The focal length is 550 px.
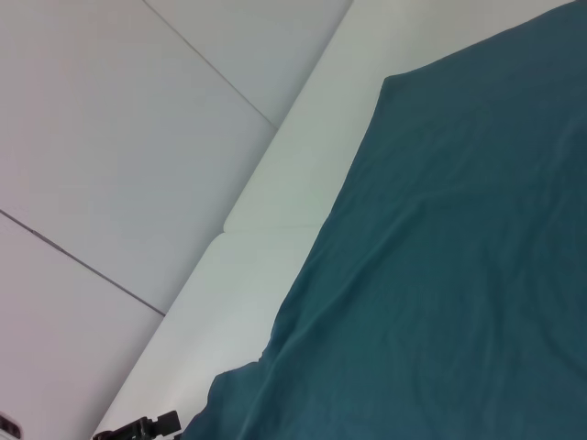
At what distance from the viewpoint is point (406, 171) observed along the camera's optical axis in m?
0.61

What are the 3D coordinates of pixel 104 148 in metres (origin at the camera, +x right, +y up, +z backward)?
(-0.284, 0.108, -0.815)

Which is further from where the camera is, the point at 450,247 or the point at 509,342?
the point at 450,247

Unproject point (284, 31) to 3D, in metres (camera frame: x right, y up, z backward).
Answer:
(-0.025, 0.343, -1.001)

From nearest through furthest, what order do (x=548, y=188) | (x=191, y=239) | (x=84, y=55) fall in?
(x=548, y=188)
(x=84, y=55)
(x=191, y=239)

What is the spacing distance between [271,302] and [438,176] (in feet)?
0.79

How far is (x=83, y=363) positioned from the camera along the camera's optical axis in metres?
0.81

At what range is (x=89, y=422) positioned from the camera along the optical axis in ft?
2.67

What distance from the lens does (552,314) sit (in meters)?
0.39

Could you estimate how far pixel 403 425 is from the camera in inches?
16.48

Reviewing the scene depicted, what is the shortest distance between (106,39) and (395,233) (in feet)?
1.73

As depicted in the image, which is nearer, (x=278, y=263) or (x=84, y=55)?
(x=278, y=263)

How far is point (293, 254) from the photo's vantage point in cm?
68.4

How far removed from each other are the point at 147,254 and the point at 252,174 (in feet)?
0.71

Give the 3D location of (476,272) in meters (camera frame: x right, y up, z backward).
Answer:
(0.145, -0.041, -0.456)

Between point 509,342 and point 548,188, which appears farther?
point 548,188

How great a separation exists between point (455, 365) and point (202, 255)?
1.859 feet

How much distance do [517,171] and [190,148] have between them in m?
0.55

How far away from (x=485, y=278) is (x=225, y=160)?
22.91 inches

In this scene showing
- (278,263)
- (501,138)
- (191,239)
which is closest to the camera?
(501,138)

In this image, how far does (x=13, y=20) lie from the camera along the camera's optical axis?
737 mm

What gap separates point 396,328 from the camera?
48.2 cm

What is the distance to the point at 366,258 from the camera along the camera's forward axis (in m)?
0.56
